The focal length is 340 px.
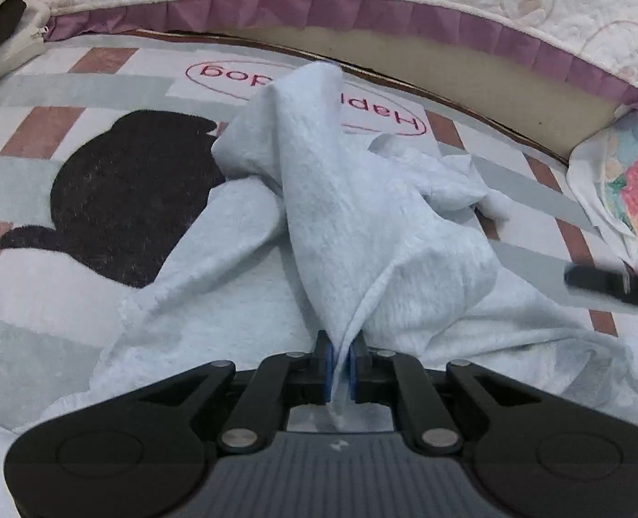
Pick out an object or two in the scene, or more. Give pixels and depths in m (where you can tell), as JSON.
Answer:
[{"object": "pale blue garment", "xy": [379, 232], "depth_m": 0.159}, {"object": "patterned rug", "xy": [35, 169]}]

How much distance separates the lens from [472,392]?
0.239 feet

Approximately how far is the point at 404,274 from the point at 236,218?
9.1cm

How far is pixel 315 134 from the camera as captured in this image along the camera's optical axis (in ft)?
0.526

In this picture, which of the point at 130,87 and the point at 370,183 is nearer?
the point at 370,183

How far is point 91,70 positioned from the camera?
272 millimetres

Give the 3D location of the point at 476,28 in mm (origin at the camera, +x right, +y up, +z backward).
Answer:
(192, 292, -323)

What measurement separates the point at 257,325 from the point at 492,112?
0.484 m

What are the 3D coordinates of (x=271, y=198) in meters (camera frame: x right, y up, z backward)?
(-0.026, 0.033, -0.180)

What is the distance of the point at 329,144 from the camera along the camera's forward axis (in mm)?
162

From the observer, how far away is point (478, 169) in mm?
363

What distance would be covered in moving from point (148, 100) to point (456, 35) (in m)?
0.362

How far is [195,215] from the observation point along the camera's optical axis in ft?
0.721

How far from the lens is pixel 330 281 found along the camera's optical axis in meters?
0.147

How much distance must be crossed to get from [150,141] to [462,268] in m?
0.246

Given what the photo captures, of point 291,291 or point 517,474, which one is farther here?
point 291,291

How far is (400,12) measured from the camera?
325 mm

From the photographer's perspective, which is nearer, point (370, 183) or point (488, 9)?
point (370, 183)
